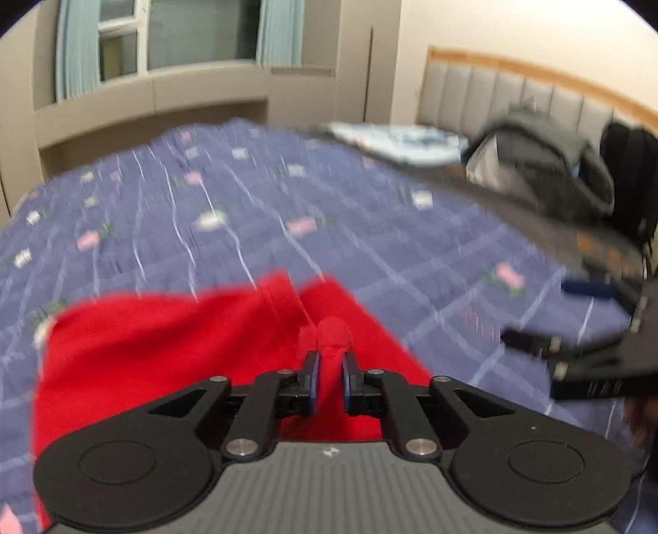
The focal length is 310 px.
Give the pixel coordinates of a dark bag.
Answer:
(629, 173)

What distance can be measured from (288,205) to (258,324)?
276 mm

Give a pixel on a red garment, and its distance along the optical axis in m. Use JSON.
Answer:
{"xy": [164, 349], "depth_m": 0.189}

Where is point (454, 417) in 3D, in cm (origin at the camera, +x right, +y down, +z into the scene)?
(3.4, 3.6, 7.4)

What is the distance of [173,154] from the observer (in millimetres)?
766

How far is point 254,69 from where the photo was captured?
4.412 ft

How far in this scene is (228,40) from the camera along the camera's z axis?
168.1 centimetres

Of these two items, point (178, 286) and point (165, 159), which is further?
point (165, 159)

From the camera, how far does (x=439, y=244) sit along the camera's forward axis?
0.38 m

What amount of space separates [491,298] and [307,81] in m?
1.82

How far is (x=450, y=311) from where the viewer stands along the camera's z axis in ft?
0.90

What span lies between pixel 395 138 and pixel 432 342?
1067 millimetres

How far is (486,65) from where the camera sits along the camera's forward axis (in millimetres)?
1154

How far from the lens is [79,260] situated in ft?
1.03

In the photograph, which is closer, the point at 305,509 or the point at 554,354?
the point at 305,509

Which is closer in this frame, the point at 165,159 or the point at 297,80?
the point at 165,159

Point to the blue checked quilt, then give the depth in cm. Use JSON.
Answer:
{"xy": [288, 197], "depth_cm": 47.1}

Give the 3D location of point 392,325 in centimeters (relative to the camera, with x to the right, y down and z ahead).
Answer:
(5.2, 3.4, 25.7)

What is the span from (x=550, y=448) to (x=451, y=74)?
6.028 ft

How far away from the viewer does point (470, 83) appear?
124.1 cm
